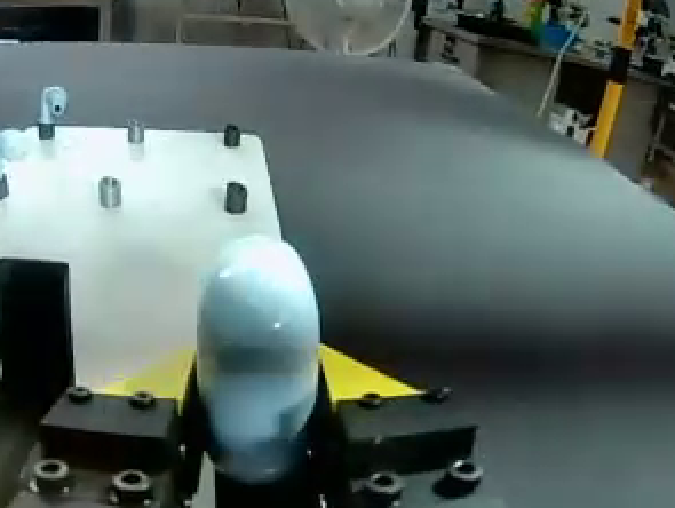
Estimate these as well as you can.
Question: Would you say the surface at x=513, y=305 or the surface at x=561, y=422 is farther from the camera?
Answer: The surface at x=513, y=305.

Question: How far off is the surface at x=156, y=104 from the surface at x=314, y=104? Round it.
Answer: 5 inches.

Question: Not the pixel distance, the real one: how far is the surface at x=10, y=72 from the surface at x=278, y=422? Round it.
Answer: 20 inches.

